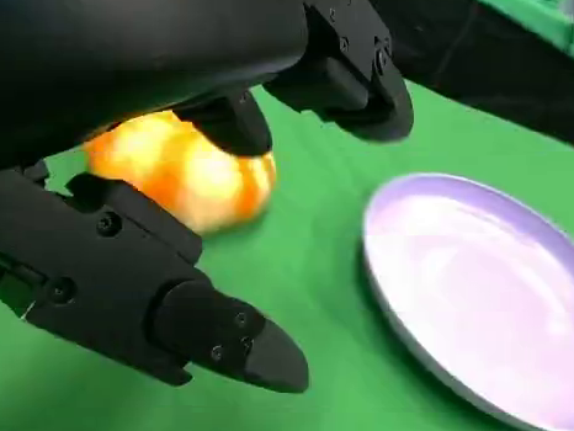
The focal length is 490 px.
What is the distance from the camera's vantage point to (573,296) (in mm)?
329

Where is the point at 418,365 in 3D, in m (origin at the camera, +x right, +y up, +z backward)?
(0.069, -0.079, -0.256)

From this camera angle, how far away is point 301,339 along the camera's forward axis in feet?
0.80

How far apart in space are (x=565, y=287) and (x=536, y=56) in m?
0.64

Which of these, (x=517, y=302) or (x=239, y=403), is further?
(x=517, y=302)

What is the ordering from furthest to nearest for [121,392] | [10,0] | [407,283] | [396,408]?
1. [407,283]
2. [396,408]
3. [121,392]
4. [10,0]

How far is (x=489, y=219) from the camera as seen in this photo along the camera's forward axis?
36.2 centimetres

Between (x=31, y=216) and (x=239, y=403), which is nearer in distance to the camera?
(x=31, y=216)

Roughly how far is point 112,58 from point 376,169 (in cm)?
34.2

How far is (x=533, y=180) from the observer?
473 millimetres

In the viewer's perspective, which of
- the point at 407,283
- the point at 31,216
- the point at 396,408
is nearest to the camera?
the point at 31,216

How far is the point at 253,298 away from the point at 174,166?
0.257 feet

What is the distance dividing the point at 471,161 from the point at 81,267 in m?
0.43

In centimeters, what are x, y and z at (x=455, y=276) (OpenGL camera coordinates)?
(11.1, -4.0, -31.6)

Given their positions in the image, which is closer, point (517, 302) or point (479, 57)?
point (517, 302)

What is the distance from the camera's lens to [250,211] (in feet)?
0.92

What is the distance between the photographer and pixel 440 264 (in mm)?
320

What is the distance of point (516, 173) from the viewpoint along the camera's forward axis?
47.3 cm

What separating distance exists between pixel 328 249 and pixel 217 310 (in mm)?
199

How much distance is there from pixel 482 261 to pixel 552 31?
653 millimetres

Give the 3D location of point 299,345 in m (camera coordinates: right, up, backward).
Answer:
(0.007, -0.064, -0.242)

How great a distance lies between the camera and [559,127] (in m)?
0.88

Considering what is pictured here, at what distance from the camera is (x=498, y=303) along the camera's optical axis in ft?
1.02
